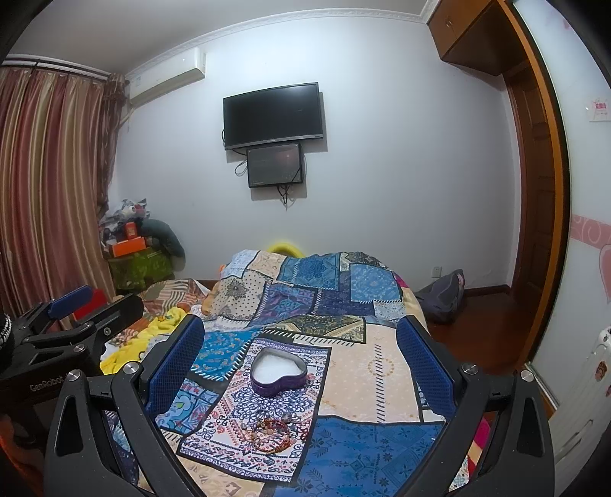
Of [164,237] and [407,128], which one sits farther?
[164,237]

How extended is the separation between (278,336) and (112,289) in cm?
190.5

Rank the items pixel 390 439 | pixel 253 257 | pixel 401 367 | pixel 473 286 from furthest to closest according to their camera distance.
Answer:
pixel 473 286, pixel 253 257, pixel 401 367, pixel 390 439

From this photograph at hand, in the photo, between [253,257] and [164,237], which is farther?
[164,237]

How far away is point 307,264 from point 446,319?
1.105 metres

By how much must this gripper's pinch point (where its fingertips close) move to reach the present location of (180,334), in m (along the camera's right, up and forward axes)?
(-0.054, -0.001, -0.036)

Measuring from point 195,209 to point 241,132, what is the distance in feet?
2.428

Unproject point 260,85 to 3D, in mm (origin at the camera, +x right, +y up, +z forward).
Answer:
(-286, 1302, 1486)

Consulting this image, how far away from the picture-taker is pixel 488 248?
153.1 cm

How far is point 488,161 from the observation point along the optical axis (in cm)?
134.0

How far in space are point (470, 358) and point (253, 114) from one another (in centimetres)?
216.5

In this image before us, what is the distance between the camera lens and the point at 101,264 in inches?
58.81

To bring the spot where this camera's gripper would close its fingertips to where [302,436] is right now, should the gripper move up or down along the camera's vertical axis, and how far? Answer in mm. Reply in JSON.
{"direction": "down", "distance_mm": 216}

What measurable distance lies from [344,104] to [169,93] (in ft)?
5.213

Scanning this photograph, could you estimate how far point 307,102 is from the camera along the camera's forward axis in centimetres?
141.6

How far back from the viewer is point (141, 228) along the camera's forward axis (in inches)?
60.86

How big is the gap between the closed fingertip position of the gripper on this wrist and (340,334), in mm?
429

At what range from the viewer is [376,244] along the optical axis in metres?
1.687

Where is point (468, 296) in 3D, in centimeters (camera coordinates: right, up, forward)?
(151.6, -38.7, 166.3)

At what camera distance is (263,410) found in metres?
0.311

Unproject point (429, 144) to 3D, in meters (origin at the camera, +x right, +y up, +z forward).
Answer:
(0.977, 0.798, 1.418)

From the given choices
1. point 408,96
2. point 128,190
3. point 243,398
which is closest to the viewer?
point 243,398

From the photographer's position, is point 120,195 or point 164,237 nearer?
point 164,237

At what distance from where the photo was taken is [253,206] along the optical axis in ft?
5.732

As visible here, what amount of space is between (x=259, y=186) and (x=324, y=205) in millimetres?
488

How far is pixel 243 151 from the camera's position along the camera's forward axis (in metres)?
1.645

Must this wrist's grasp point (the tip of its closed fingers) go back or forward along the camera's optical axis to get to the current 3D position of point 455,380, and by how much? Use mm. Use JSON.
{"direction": "back", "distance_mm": 66}
